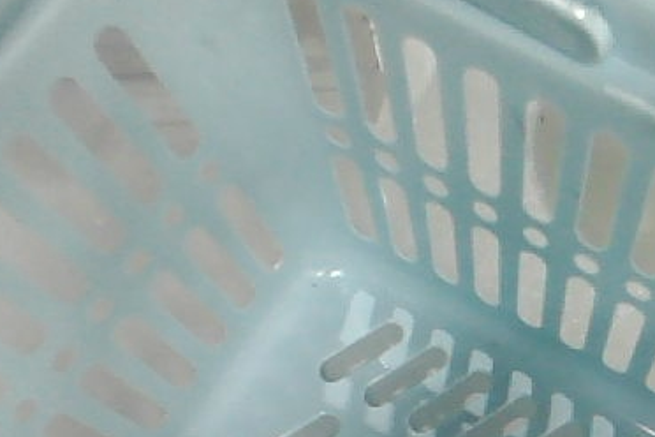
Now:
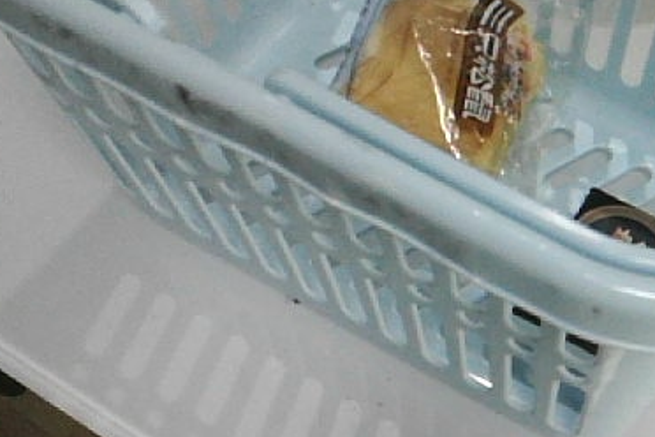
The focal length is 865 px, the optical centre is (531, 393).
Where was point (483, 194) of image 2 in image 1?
out of view
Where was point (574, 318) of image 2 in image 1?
out of view
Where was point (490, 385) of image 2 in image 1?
out of view
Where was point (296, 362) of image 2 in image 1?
out of view
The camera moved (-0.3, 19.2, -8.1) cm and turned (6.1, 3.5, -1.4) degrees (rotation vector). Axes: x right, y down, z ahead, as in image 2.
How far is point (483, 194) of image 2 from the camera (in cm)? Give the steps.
In image 1: out of view, so can't triangulate
Depth: about 19.3 cm
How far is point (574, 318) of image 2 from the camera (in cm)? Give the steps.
In image 1: out of view, so can't triangulate
Depth: about 19.6 cm
